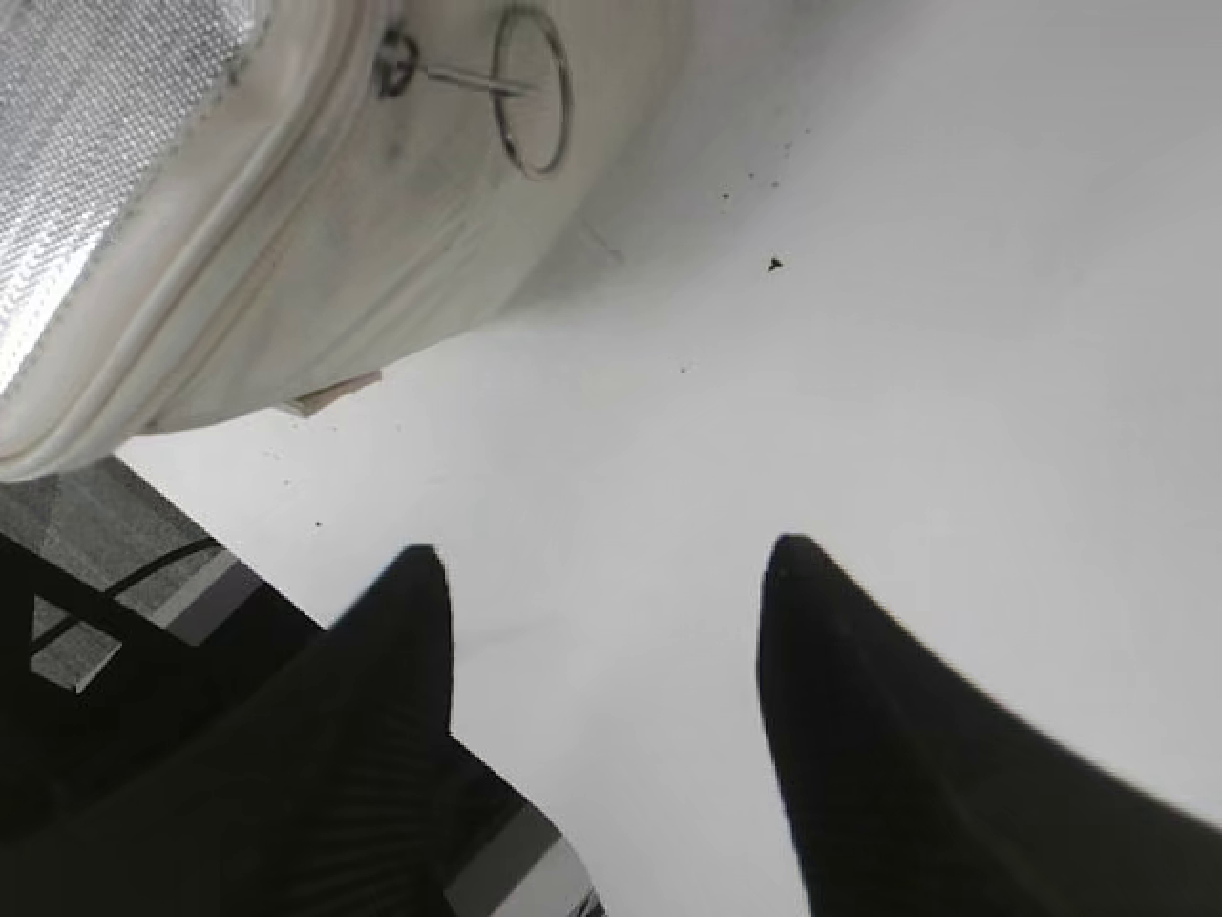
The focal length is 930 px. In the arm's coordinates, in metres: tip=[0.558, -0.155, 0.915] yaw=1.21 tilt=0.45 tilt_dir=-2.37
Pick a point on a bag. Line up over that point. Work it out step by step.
Bag: pixel (256, 201)
Where the gripper would land: (811, 398)
Error right in the picture ≈ -0.056 m
Error up in the picture ≈ 0.053 m
Picture right, in the arm's axes = (cos(yaw), sin(yaw)) = (cos(1.21), sin(1.21)) = (0.353, 0.936)
Picture up, in the arm's axes = (-sin(yaw), cos(yaw)) = (-0.936, 0.353)
Move = error right · picture right + error up · picture up = -0.056 · (0.353, 0.936) + 0.053 · (-0.936, 0.353) = (-0.069, -0.034) m
Goal = tip + move = (0.558, -0.155) + (-0.069, -0.034) = (0.489, -0.189) m
Distance to move = √((-0.069)² + (-0.034)²) = 0.077 m
Lined up to begin with (within 0.02 m)? 0.077 ≥ 0.02, so no
